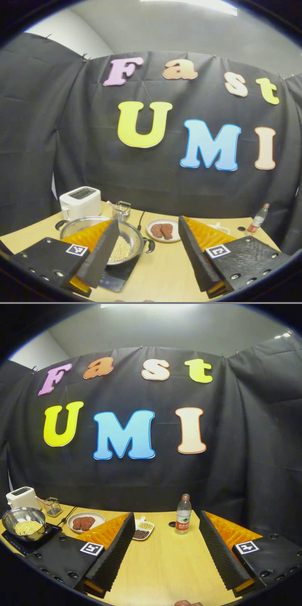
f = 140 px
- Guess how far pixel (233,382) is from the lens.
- 667 mm
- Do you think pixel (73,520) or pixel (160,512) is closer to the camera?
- pixel (73,520)
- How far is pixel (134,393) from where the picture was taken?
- 712 mm
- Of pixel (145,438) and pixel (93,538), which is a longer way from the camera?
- pixel (145,438)
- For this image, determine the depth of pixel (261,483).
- 535 mm
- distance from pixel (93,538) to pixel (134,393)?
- 794 mm
